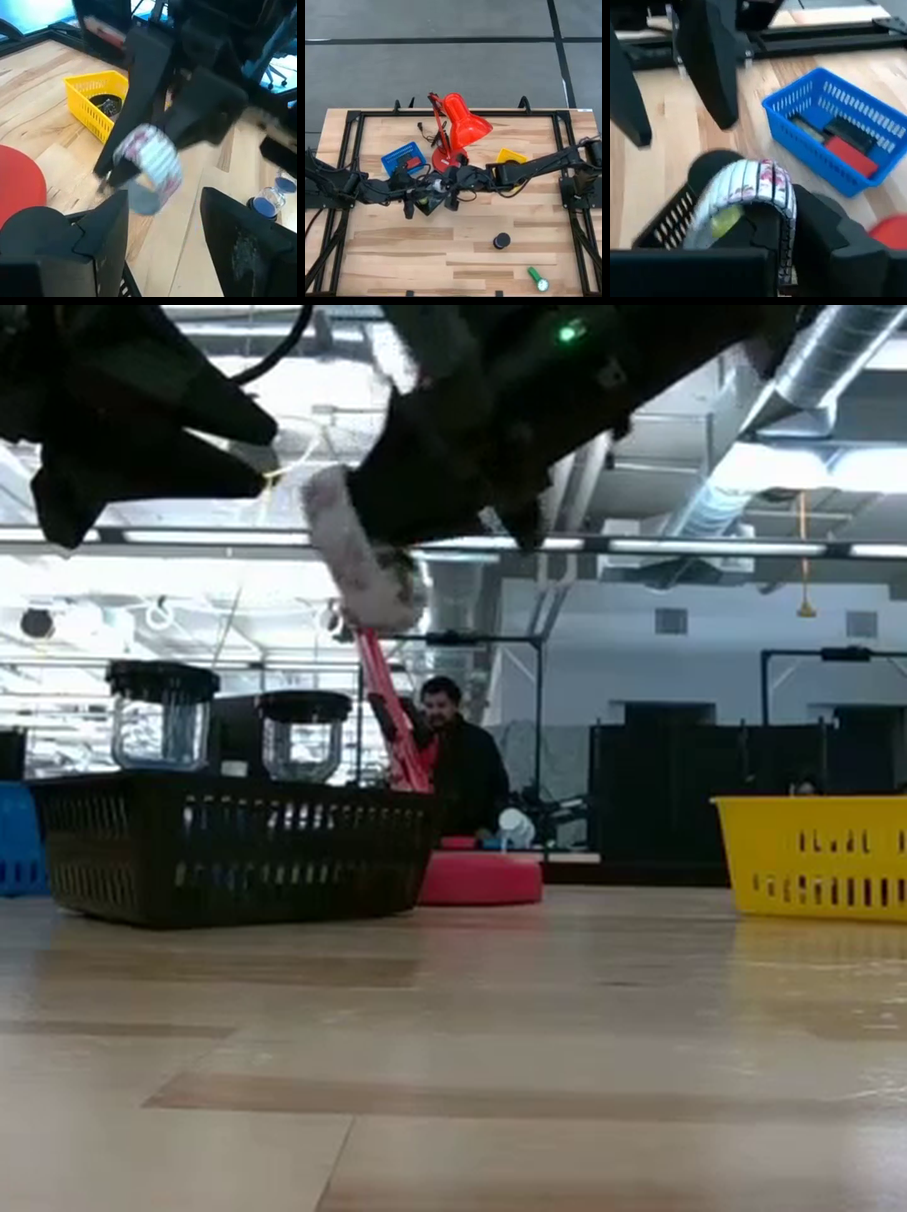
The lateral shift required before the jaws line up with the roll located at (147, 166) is 8 mm left.
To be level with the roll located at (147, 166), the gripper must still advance 21 mm.
